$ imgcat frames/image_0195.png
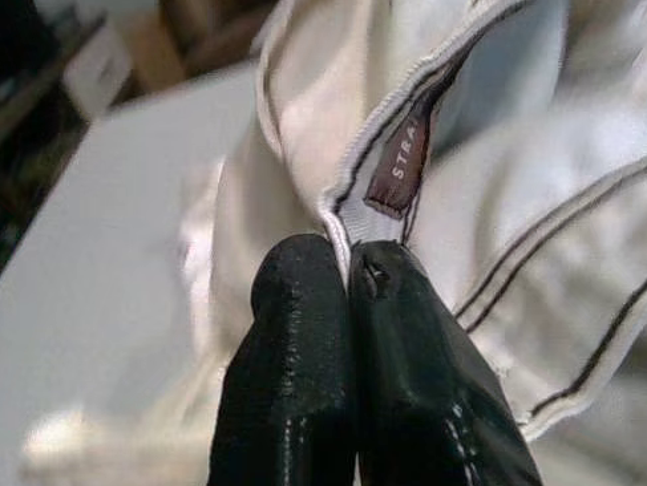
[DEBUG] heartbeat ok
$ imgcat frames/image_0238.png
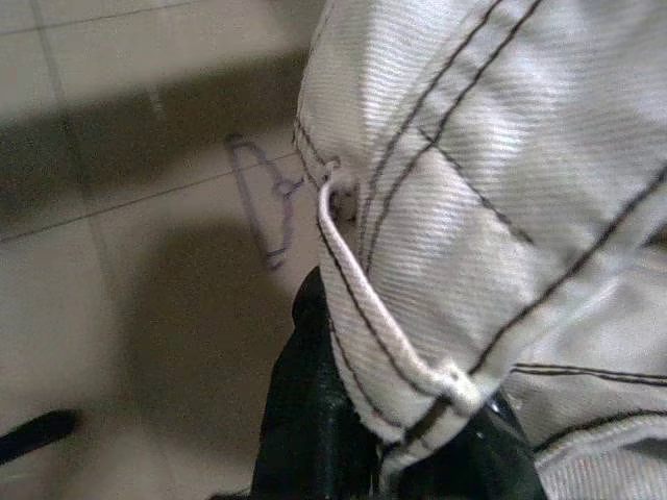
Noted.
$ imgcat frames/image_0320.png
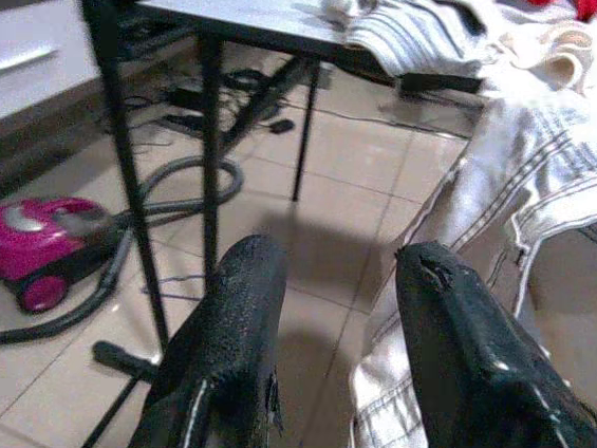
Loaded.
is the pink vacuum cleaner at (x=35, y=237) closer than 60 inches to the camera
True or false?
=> True
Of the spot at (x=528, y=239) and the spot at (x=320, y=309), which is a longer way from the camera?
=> The spot at (x=320, y=309)
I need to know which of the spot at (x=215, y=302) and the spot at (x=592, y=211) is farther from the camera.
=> The spot at (x=592, y=211)
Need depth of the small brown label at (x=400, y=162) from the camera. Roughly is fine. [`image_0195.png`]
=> 4 inches
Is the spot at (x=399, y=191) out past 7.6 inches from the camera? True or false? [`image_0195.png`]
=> False
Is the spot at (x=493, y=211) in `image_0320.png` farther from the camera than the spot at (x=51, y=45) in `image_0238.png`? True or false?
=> False
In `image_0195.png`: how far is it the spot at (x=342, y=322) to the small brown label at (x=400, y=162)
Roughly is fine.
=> 2 inches
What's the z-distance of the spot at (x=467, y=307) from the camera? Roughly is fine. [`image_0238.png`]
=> 2 inches
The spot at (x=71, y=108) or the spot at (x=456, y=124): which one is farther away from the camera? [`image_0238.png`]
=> The spot at (x=71, y=108)
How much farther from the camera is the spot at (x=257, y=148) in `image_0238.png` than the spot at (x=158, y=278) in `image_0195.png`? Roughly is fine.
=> 19 inches
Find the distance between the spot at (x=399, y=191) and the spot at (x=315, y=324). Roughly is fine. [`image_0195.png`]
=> 2 inches
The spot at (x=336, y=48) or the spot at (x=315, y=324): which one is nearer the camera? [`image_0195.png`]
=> The spot at (x=315, y=324)
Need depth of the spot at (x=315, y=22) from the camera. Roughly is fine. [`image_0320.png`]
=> 20 inches
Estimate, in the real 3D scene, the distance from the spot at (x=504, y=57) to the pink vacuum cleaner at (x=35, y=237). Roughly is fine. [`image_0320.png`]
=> 38 inches
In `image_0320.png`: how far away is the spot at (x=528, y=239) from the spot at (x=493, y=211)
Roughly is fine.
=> 2 inches
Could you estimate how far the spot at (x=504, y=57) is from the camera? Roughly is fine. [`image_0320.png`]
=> 17 inches
